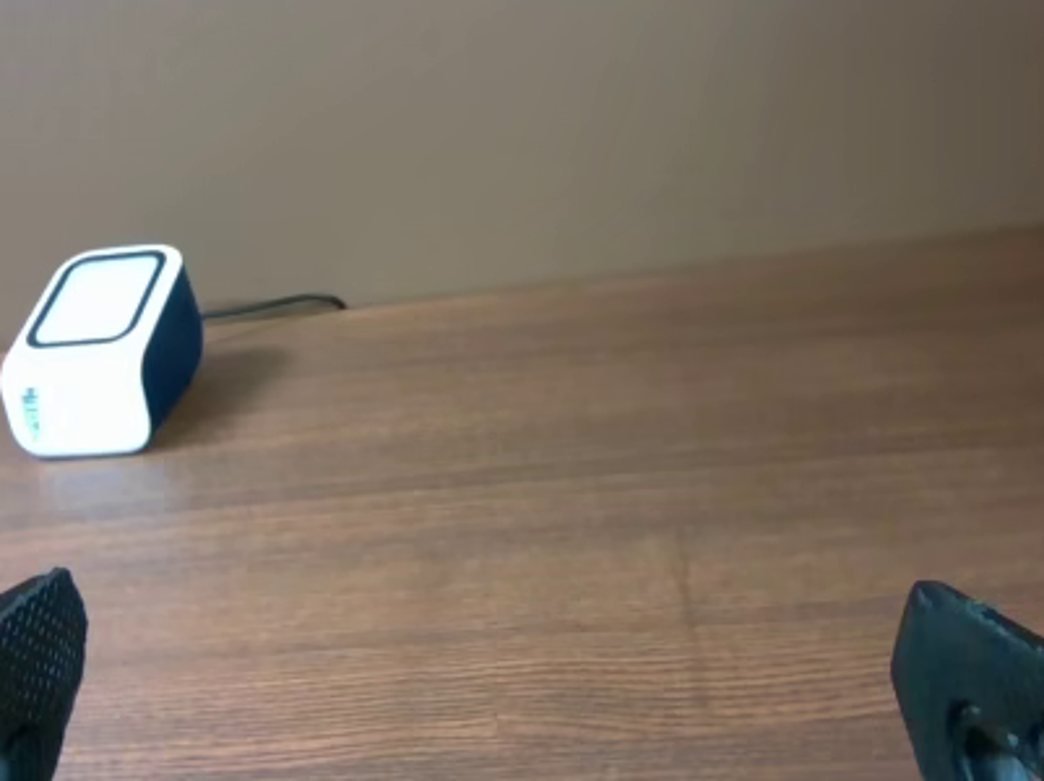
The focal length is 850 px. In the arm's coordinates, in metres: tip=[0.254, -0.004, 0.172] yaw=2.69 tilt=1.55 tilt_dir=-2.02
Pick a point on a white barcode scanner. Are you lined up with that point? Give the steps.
White barcode scanner: pixel (108, 350)
Going straight down, the gripper lands: below the picture
Gap right in the picture ≈ -0.238 m
Gap up in the picture ≈ 0.353 m
Picture right, in the arm's axes = (cos(yaw), sin(yaw)) = (cos(2.69), sin(2.69)) = (-0.900, 0.436)
Picture up, in the arm's axes = (-sin(yaw), cos(yaw)) = (-0.436, -0.900)
Move = gap right · picture right + gap up · picture up = -0.238 · (-0.900, 0.436) + 0.353 · (-0.436, -0.900) = (0.060, -0.421) m
Goal = tip + move = (0.254, -0.004) + (0.060, -0.421) = (0.314, -0.425) m
Length of the move = √(0.060² + (-0.421)²) = 0.425 m
Lined up (within 0.02 m)? 0.425 ≥ 0.02, so no
